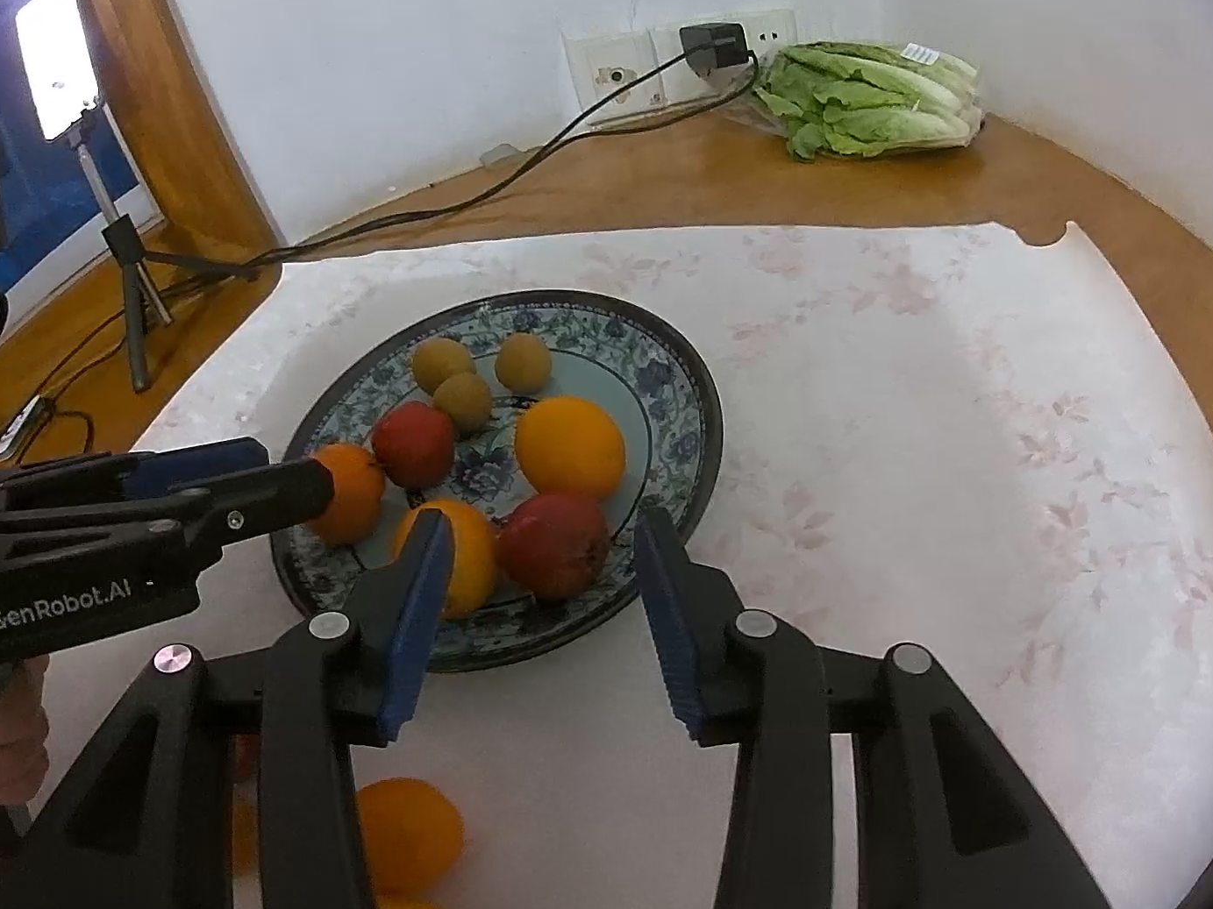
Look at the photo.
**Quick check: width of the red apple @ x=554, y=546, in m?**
It measures about 0.031 m.

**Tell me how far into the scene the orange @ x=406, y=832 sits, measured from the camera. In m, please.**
About 0.095 m from the camera.

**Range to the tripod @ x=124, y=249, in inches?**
14.5 in.

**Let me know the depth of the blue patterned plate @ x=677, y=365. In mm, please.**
I'd estimate 200 mm.

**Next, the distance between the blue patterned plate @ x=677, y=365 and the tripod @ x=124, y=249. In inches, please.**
It comes to 18.8 in.

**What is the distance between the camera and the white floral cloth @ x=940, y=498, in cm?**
It's roughly 13.9 cm from the lens.

